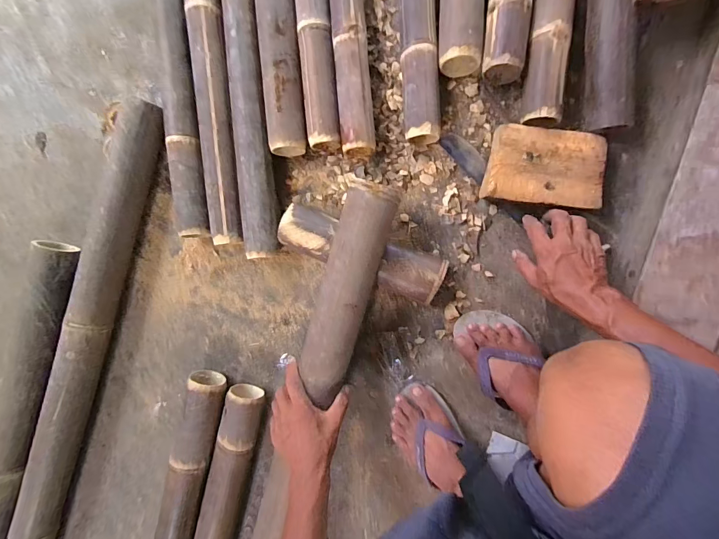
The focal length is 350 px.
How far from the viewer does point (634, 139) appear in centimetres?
55.6

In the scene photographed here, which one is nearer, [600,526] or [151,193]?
[600,526]

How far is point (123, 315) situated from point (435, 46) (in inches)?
29.03

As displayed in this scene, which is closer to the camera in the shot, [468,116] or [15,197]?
[468,116]

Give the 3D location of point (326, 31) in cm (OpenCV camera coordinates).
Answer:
(-5.3, -38.5, 57.2)

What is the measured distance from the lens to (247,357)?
2.187 feet

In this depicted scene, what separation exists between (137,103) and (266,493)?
0.69m

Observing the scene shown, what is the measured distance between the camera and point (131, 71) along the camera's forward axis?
0.67 m

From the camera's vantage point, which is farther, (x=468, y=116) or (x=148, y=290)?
(x=148, y=290)

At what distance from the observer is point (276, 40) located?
1.861 ft

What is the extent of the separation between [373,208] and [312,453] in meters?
0.36

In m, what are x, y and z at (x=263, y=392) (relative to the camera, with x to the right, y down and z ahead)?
(-0.176, 0.226, 0.651)

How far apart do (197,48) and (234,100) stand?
105mm

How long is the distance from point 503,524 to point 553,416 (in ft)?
0.72

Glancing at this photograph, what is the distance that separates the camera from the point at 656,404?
171 mm

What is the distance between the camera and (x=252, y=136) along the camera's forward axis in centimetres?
58.7

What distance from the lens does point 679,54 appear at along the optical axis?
1.794ft

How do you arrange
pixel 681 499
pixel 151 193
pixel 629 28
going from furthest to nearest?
pixel 151 193 > pixel 629 28 > pixel 681 499

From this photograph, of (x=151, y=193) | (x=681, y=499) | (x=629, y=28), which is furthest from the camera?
(x=151, y=193)

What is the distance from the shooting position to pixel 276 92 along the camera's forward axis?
1.870 ft

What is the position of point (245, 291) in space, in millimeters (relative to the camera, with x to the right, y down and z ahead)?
(-214, 42, 667)

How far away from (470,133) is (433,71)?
11.5 centimetres

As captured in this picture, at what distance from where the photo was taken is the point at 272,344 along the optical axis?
2.178 feet
